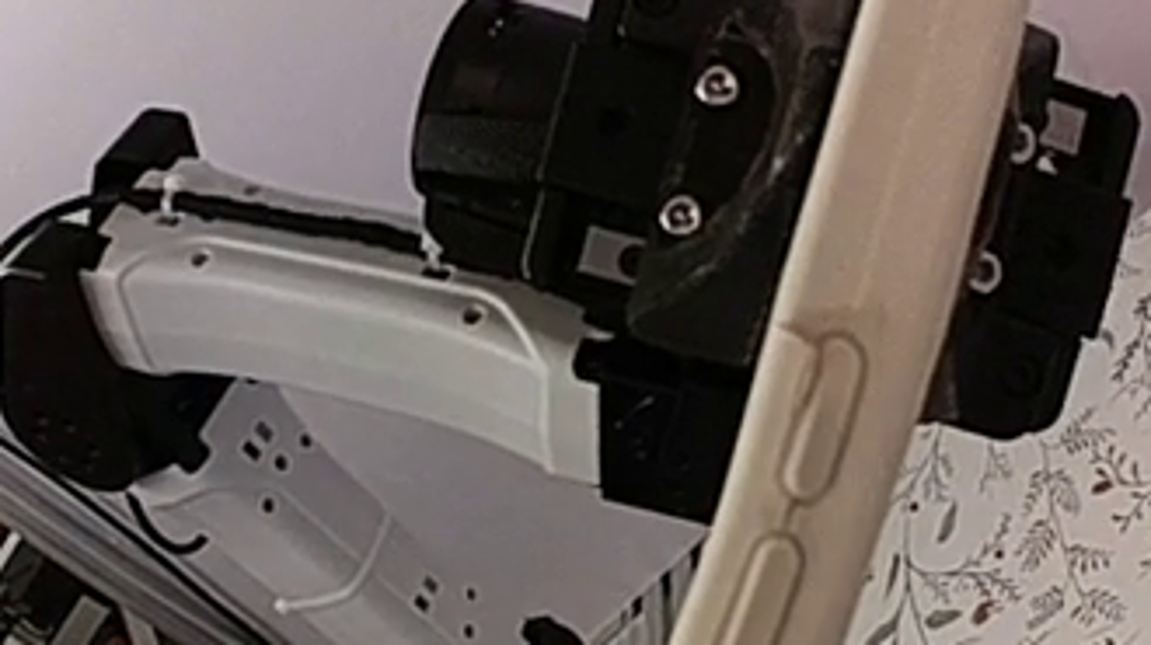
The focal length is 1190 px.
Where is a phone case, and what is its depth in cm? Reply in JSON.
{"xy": [873, 270], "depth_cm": 8.0}
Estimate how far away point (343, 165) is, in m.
0.672
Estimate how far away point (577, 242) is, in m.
0.214
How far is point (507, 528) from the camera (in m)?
0.801
